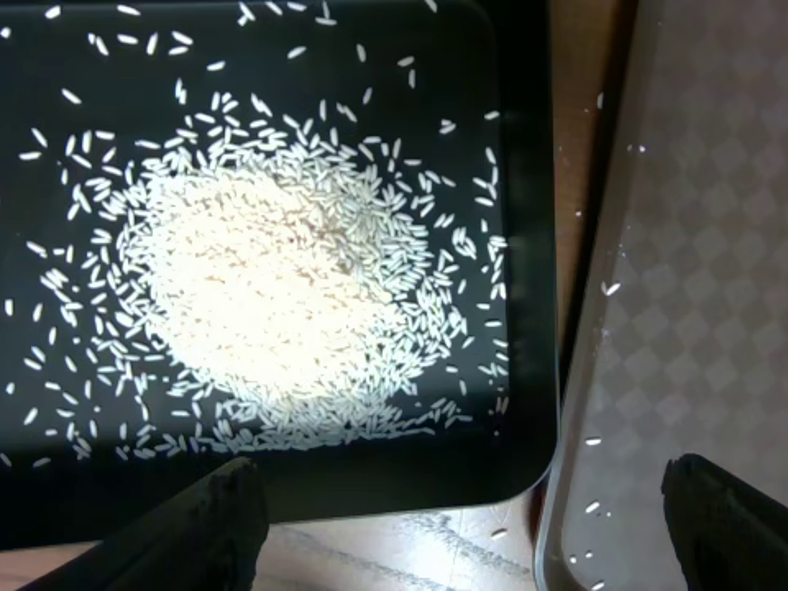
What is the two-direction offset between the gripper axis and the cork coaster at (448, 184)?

I can't tell, because I don't see any cork coaster.

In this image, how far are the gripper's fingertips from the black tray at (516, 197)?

Around 13 cm, I'd say.

